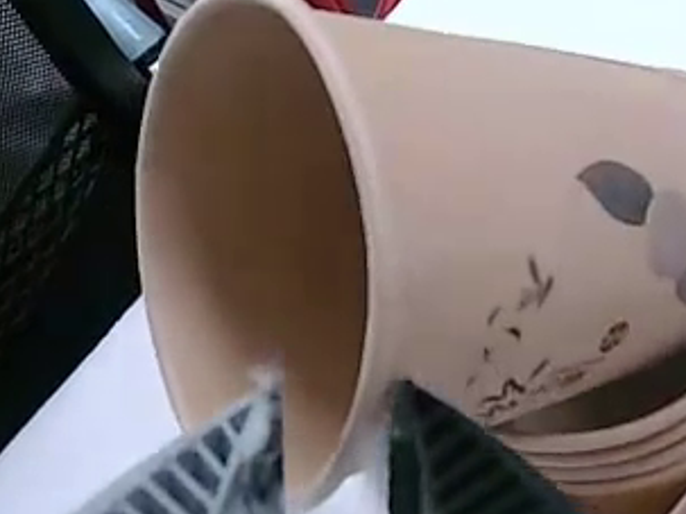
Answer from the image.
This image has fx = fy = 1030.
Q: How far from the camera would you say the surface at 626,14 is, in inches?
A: about 15.6 in
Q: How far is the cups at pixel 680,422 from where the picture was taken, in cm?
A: about 18.4 cm
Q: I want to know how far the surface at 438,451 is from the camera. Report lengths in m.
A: about 0.111 m
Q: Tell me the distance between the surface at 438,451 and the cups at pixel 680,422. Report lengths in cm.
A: about 8.9 cm
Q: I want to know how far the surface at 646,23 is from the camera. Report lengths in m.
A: about 0.392 m
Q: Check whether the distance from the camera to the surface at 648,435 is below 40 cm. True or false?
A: true
